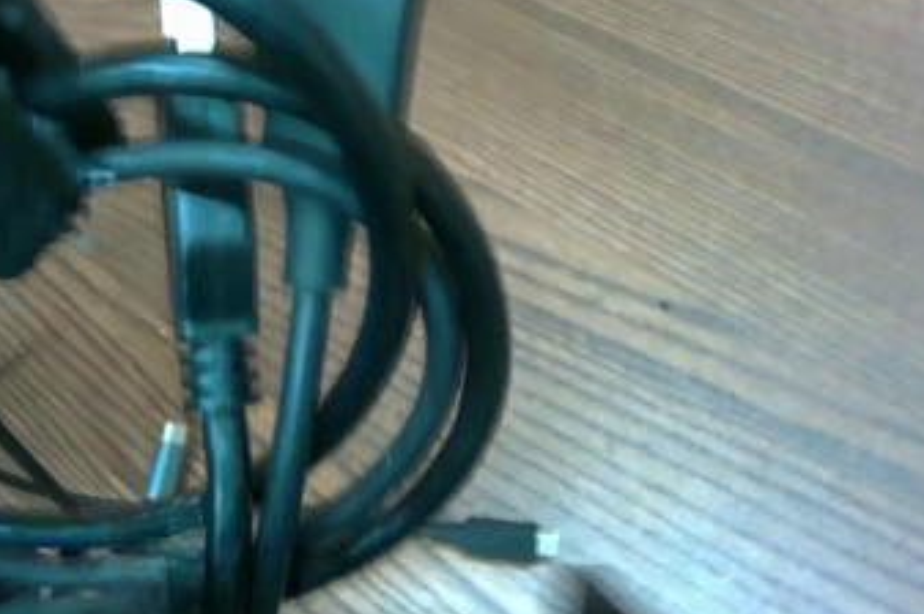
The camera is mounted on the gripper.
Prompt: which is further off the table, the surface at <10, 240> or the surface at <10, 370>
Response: surface at <10, 240>

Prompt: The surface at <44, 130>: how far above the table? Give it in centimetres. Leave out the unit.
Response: 24.1

